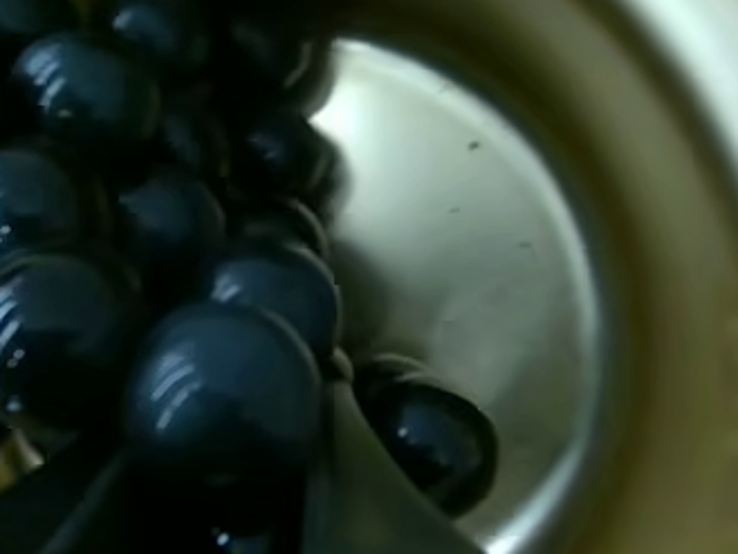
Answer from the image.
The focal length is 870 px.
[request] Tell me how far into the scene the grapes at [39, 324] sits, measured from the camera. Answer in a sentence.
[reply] The z-distance from the camera to the grapes at [39, 324] is 9.7 cm.
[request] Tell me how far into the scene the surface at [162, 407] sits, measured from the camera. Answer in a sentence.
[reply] The z-distance from the camera to the surface at [162, 407] is 9.2 cm.
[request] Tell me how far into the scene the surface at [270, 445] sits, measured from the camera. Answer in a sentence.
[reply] The z-distance from the camera to the surface at [270, 445] is 9.4 cm.
